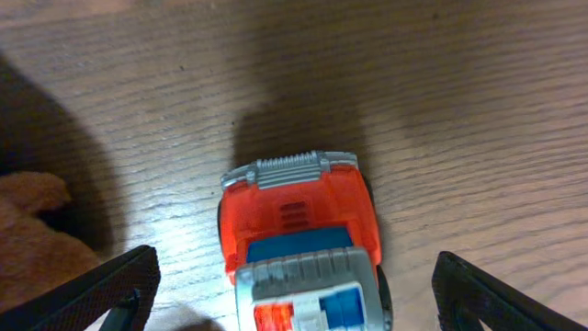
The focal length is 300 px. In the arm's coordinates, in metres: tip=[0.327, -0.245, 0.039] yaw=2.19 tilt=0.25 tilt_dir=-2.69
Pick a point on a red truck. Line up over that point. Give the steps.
Red truck: at (299, 230)
Where the gripper would land: (290, 273)
Offset right in the image ≈ 0.003 m
Offset up in the image ≈ 0.013 m
Image right, in the arm's axes = (cos(yaw), sin(yaw)) = (cos(2.19), sin(2.19)) = (-0.580, 0.814)
Image up, in the arm's axes = (-sin(yaw), cos(yaw)) = (-0.814, -0.580)
Move = offset right · image right + offset up · image up = 0.003 · (-0.580, 0.814) + 0.013 · (-0.814, -0.580) = (-0.012, -0.005) m
Goal = tip + move = (0.327, -0.245) + (-0.012, -0.005) = (0.315, -0.250) m
Length of the move = √((-0.012)² + (-0.005)²) = 0.013 m
Lined up before the move (within 0.02 m)? 0.013 < 0.02, so yes
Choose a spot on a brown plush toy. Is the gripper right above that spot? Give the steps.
Brown plush toy: at (37, 239)
Where the gripper would land: (290, 273)
Offset right in the image ≈ -0.100 m
Offset up in the image ≈ 0.000 m
Image right, in the arm's axes = (cos(yaw), sin(yaw)) = (cos(2.19), sin(2.19)) = (-0.580, 0.814)
Image up, in the arm's axes = (-sin(yaw), cos(yaw)) = (-0.814, -0.580)
Move = offset right · image right + offset up · image up = -0.100 · (-0.580, 0.814) + 0.000 · (-0.814, -0.580) = (0.058, -0.081) m
Goal = tip + move = (0.327, -0.245) + (0.058, -0.081) = (0.385, -0.326) m
Length of the move = √(0.058² + (-0.081)²) = 0.100 m
Lined up (within 0.02 m)? 0.100 ≥ 0.02, so no
